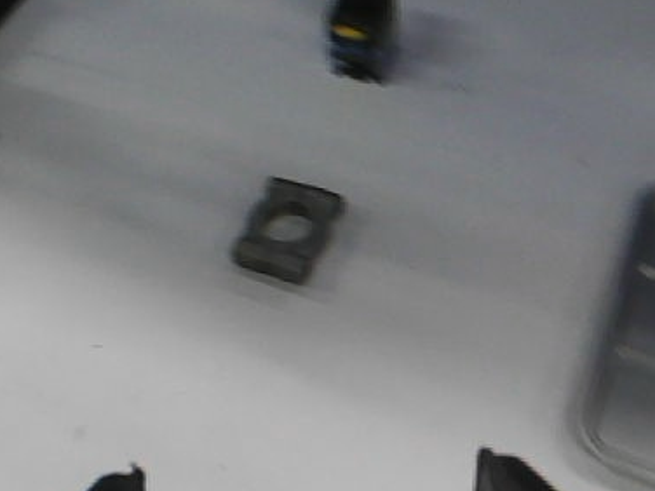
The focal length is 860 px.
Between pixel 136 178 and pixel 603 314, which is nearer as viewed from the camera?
pixel 603 314

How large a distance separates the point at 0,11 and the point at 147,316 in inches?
10.24

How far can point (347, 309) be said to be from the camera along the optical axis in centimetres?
39.4

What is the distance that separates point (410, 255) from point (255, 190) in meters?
0.09

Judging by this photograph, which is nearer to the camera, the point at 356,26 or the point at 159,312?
the point at 159,312

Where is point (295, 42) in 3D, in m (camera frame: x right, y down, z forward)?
(-0.019, -0.116, 0.500)

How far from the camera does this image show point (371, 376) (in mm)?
373

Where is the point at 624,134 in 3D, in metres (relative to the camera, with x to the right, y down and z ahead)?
(0.147, -0.054, 0.438)

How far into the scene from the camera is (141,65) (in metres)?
0.50

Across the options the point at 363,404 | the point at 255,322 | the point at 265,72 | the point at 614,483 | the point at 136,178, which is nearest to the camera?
the point at 614,483

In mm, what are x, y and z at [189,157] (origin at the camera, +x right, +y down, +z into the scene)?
(-74, -47, 457)

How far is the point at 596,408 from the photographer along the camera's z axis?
0.35m

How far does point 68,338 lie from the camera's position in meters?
0.40

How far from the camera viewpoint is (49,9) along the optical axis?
21.17 inches

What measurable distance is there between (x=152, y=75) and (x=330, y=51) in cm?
10.4

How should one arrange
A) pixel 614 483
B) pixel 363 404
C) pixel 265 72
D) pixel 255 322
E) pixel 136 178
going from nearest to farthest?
pixel 614 483, pixel 363 404, pixel 255 322, pixel 136 178, pixel 265 72

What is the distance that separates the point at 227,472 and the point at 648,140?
26.0 centimetres

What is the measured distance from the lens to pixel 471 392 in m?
0.36

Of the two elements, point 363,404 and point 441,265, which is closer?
point 363,404

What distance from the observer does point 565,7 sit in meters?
0.49

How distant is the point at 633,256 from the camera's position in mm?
392

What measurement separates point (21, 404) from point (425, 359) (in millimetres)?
182

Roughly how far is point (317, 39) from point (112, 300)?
197 mm
